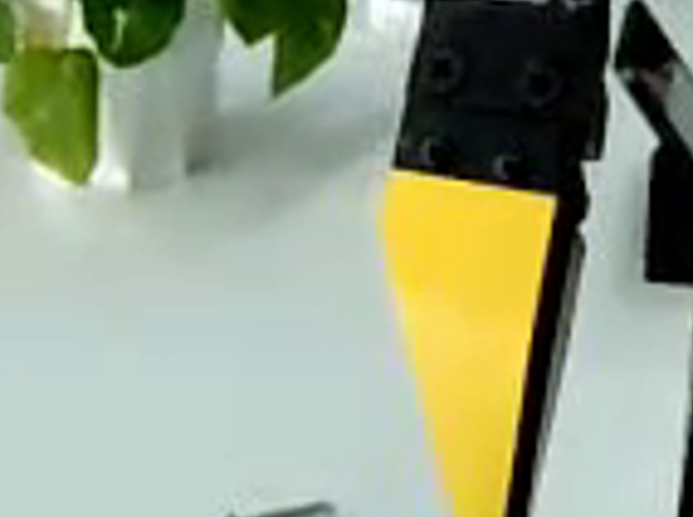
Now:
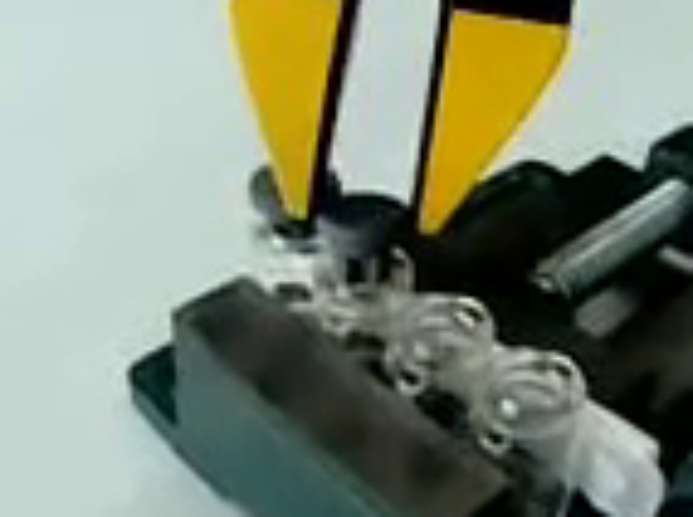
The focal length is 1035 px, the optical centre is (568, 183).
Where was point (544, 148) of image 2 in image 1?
out of view
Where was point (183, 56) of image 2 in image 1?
out of view
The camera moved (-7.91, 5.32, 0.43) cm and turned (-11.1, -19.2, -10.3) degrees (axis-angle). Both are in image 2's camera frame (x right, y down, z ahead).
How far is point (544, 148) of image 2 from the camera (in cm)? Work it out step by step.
Same point in image 1: out of view, so can't triangulate
Depth ~ 35.2 cm
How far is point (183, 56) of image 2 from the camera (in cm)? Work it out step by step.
Same point in image 1: out of view, so can't triangulate
Depth ~ 38.7 cm
